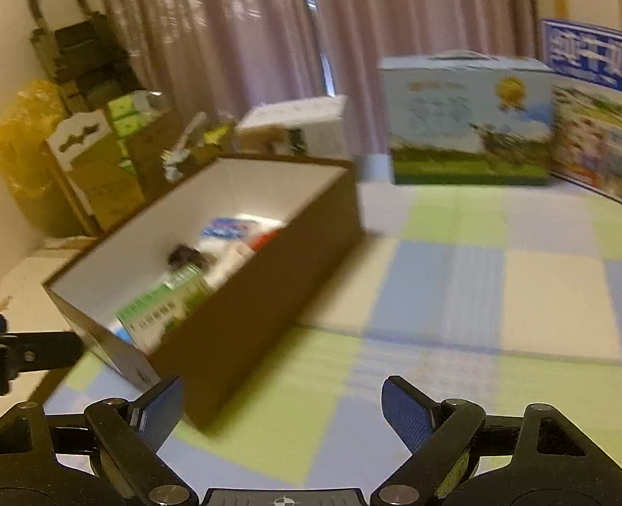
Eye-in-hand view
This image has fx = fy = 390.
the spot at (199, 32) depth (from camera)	59.7 inches.
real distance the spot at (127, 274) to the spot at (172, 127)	39.2 inches.
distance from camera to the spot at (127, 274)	19.3 inches.
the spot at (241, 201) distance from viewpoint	25.2 inches.
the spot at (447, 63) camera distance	20.7 inches.
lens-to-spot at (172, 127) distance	52.0 inches.
